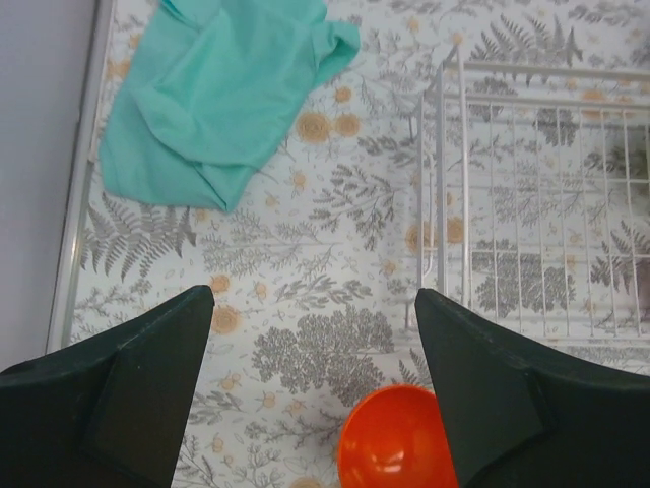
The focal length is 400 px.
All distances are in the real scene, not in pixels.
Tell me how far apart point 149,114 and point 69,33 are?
163 millimetres

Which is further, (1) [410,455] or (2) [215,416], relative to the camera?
(2) [215,416]

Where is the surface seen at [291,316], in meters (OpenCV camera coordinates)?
(-0.027, 0.075, 0.436)

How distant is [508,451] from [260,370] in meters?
0.37

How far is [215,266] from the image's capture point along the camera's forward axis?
0.44m

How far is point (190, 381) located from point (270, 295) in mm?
312

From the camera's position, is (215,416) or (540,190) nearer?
(215,416)

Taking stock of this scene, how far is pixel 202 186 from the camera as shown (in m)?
0.43

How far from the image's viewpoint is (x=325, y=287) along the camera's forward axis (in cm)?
44.3

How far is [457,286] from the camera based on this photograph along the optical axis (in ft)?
1.49

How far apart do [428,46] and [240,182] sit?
29.3cm

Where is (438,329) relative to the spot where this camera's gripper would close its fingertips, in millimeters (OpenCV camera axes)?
(39, 8, -25)

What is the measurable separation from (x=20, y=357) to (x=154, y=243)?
175mm

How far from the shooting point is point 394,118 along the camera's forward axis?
477 mm

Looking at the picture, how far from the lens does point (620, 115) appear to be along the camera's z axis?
1.639 feet

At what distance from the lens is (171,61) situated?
450mm

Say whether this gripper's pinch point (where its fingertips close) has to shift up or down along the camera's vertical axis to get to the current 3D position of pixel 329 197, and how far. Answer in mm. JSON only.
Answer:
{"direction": "up", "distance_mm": 75}

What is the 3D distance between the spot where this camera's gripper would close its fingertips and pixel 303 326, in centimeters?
29.4

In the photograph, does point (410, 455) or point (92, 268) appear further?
point (92, 268)

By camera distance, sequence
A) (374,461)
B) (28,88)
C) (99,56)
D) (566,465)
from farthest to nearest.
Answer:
(99,56)
(28,88)
(374,461)
(566,465)

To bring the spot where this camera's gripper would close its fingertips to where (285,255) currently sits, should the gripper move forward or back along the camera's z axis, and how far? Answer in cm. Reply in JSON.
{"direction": "forward", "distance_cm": 29.6}

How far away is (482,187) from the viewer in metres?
0.47

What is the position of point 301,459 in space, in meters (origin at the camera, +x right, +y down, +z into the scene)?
(-0.017, 0.222, 0.416)

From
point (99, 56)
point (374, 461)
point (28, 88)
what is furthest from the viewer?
point (99, 56)

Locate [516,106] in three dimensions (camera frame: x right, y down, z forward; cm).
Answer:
(24.8, -17.6, 49.1)

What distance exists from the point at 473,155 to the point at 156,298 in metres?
0.40

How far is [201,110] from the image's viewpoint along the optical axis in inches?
17.47
